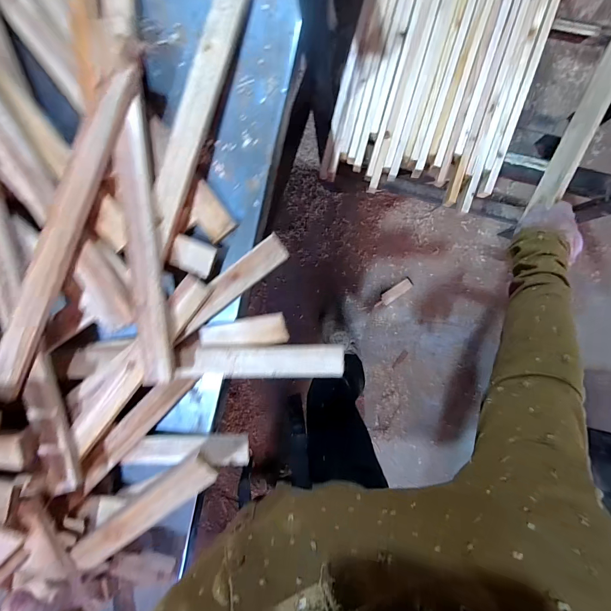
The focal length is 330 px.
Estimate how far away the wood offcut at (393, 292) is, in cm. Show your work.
Opposite edges: (374, 307), (411, 281)
Physical span ≈ 16.2 cm
Apparent span = sqrt((411 - 374)^2 + (307 - 281)^2) = 45 px
Distance from the camera = focal length * physical span / apparent span = 330 * 16.2 / 45 = 118.8 cm
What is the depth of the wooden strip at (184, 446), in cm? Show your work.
Opposite edges: (123, 459), (248, 459)
Physical span ≈ 19.8 cm
Apparent span = 248 - 123 = 125 px
Distance from the camera = focal length * physical span / apparent span = 330 * 19.8 / 125 = 52.3 cm
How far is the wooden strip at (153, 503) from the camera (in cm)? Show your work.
Opposite edges: (73, 561), (209, 463)
Physical span ≈ 22.9 cm
Apparent span = sqrt((209 - 73)^2 + (561 - 463)^2) = 168 px
Distance from the camera = focal length * physical span / apparent span = 330 * 22.9 / 168 = 45.0 cm
